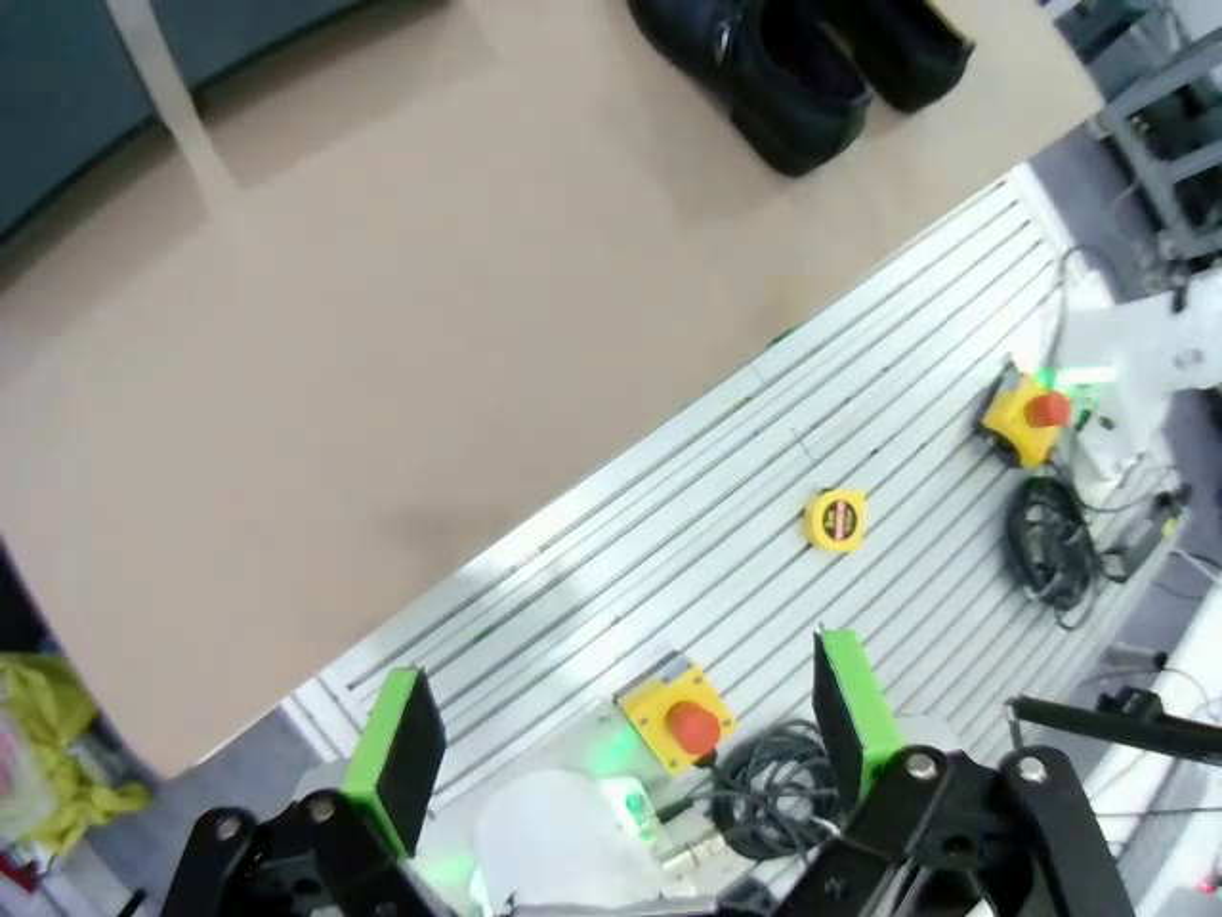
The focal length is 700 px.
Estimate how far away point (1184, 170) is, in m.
1.61
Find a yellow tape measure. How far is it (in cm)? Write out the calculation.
Pixel: (835, 518)
Edge pixels: (832, 490), (832, 551)
Apparent size = 551 − 490 = 61 px
Physical size ≈ 5.8 cm
Distance from the camera = focal length × physical size ÷ apparent size = 700 × 5.8 ÷ 61 = 66.6 cm
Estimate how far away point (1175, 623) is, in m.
1.62
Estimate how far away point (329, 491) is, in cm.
42.4
